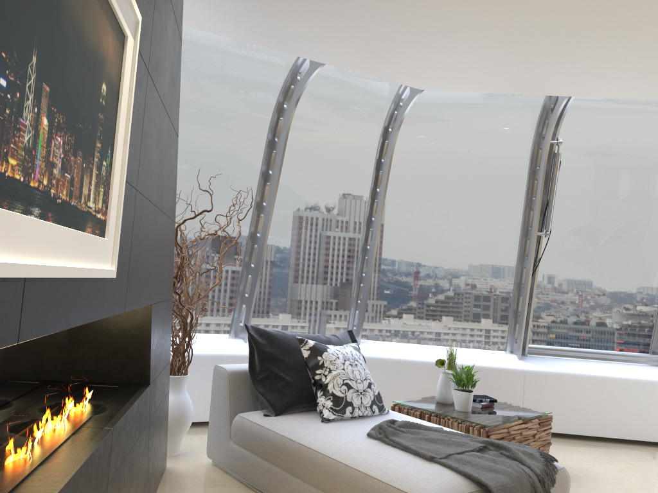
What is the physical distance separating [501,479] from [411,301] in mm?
3376

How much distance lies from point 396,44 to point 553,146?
7.72 ft

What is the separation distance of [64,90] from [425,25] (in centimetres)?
272

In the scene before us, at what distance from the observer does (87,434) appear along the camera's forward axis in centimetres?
188

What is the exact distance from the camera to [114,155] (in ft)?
5.30

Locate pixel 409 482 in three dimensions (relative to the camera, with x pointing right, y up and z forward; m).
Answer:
(0.37, -1.09, 2.62)

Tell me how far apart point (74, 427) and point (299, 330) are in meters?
4.01

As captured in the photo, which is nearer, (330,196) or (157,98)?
(157,98)

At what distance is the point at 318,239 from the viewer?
570 cm

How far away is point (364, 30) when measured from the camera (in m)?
3.54

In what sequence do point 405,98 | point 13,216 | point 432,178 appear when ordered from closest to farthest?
point 13,216
point 405,98
point 432,178

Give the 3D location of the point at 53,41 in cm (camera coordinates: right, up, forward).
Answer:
(-52, 39, 108)

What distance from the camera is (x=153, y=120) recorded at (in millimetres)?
2242

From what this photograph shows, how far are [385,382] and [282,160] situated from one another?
2.39 metres

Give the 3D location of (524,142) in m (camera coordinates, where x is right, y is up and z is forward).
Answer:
(1.91, 1.02, 5.57)

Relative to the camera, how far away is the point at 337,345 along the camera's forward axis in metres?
4.18

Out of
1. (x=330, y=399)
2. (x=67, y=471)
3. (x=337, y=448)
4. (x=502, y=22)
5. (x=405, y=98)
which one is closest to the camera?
(x=67, y=471)

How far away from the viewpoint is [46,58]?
105 centimetres

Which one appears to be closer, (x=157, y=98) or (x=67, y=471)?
(x=67, y=471)

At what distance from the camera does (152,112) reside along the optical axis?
7.26 ft

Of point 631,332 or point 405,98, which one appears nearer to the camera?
point 405,98

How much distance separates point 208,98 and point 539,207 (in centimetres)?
320

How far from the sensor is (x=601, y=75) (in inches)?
156
